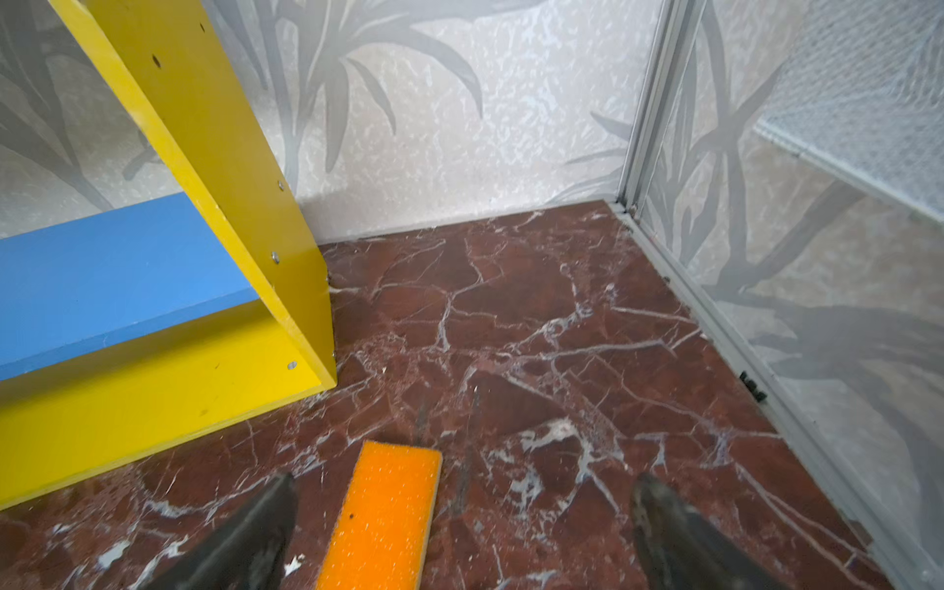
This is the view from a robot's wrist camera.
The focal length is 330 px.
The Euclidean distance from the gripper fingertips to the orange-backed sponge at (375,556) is twenty centimetres.
